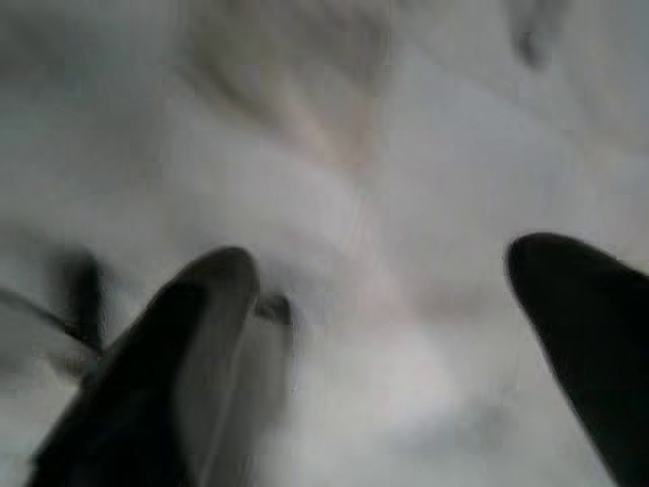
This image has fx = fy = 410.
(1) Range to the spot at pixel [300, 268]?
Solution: 59.5 centimeters
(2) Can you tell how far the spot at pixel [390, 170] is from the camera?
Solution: 60.0 centimeters
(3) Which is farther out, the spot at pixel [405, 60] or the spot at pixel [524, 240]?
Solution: the spot at pixel [405, 60]
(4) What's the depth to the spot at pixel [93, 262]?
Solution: 60.1 centimeters
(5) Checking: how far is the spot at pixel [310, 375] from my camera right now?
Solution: 60.2 centimeters
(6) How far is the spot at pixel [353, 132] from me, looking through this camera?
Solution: 59.4 centimeters
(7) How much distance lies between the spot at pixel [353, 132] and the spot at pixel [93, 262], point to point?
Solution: 42.8 centimeters
